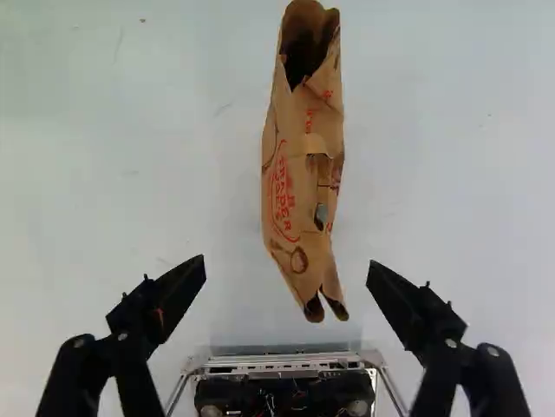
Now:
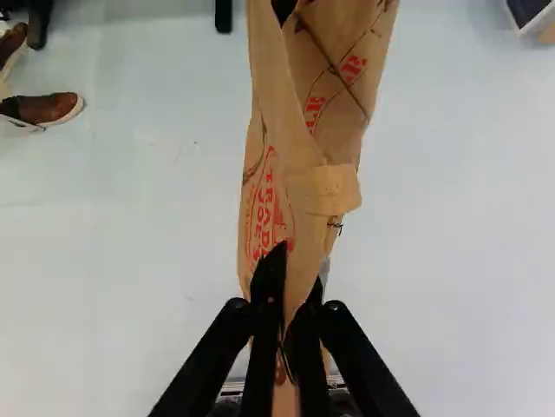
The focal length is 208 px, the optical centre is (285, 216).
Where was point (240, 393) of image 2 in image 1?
[233, 368]
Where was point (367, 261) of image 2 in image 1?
[402, 217]
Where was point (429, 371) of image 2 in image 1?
hidden
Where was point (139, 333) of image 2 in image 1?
[104, 300]
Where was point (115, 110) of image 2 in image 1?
out of view
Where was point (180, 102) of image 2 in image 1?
out of view
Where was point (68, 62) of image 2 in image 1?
out of view
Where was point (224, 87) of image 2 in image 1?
out of view
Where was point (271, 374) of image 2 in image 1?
on the gripper
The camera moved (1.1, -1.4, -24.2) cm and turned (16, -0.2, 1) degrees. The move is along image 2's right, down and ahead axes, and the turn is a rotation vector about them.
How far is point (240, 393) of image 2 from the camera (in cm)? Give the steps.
Match in image 1: (233, 368)
Lens distortion: small
Corrected for the turn = (233, 368) rotated by (-16, 0.2, -1) degrees = (222, 485)
Shift in y = 485 - 393 = 92 px
Pixels from centre = 485 - 216 = 269 px
Depth = (focal length × move down - pixels from centre × move ahead) / shift = (208 × (-1.4) - 269 × (-24.2)) / 92 = (-291.2 - (-6509.8)) / 92 = 6218.6 / 92 = 67.6 cm
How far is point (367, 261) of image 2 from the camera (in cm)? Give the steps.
Match in image 1: (402, 217)
Lens distortion: small
Corrected for the turn = (402, 217) rotated by (-16, 0.2, -1) degrees = (408, 275)
Shift in x = 408 - 367 = 41 px
Pixels from centre = 408 - 285 = 123 px
Depth = (focal length × move right - pixels from centre × move ahead) / shift = (208 × 1.1 - 123 × (-24.2)) / 41 = (228.8 - (-2976.6)) / 41 = 3205.4 / 41 = 78.2 cm
